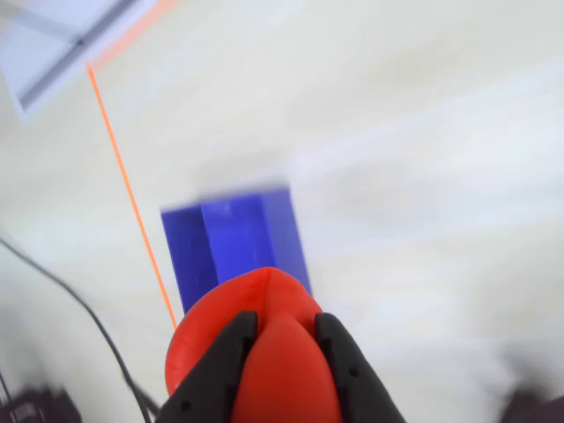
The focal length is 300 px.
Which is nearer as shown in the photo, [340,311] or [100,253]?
[340,311]

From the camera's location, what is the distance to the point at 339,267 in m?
0.260

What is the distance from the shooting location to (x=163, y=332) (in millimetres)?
363

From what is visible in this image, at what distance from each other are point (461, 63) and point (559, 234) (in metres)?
0.131

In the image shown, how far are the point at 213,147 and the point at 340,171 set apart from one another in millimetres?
137

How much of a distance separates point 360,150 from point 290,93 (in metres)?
0.084

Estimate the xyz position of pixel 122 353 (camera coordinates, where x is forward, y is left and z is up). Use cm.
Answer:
(39.8, 17.5, -15.9)

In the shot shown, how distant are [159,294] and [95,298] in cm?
12.2

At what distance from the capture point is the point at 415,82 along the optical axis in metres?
0.225

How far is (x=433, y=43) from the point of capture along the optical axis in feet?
0.715

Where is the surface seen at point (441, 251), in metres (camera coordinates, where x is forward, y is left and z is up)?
(0.225, -0.135, -0.015)

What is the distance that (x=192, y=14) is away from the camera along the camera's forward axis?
32.4 centimetres

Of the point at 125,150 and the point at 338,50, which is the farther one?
the point at 125,150

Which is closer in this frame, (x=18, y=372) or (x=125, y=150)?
(x=125, y=150)

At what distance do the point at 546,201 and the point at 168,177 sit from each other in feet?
1.082

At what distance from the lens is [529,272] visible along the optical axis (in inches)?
7.87

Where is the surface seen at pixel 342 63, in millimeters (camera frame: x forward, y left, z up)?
(251, -69, 137)

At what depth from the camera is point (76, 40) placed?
1.387 ft

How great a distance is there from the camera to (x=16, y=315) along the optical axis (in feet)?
1.736

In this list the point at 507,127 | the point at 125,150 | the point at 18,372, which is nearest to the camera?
the point at 507,127

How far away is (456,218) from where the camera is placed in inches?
8.65

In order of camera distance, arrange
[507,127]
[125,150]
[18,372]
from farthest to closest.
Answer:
1. [18,372]
2. [125,150]
3. [507,127]

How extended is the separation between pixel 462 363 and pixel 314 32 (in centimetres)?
28.4
